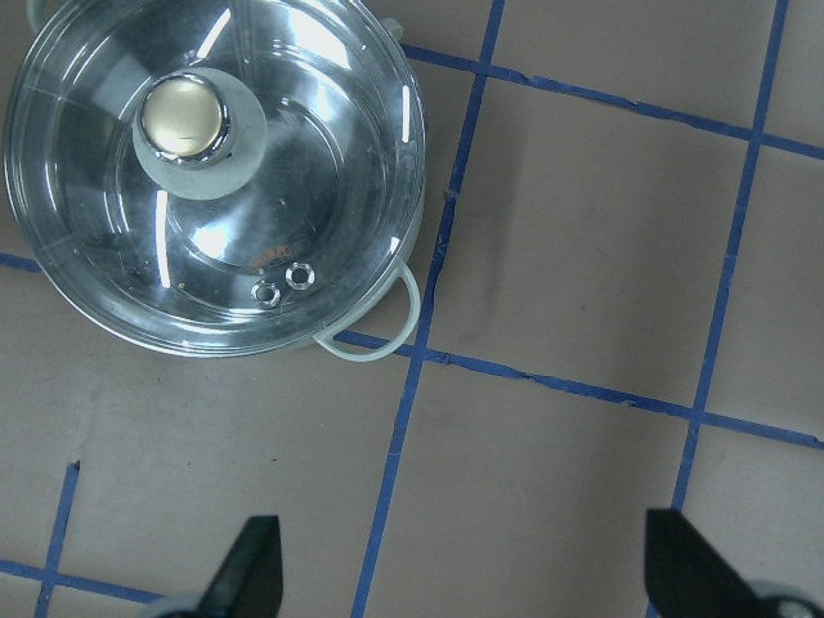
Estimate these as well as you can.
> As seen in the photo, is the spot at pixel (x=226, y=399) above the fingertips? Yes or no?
Yes.
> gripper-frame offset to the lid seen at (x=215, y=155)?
111 mm to the left / 120 mm up / 145 mm forward.
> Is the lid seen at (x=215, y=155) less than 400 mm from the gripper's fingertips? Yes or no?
Yes.
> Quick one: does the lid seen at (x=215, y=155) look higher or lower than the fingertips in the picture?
Higher.
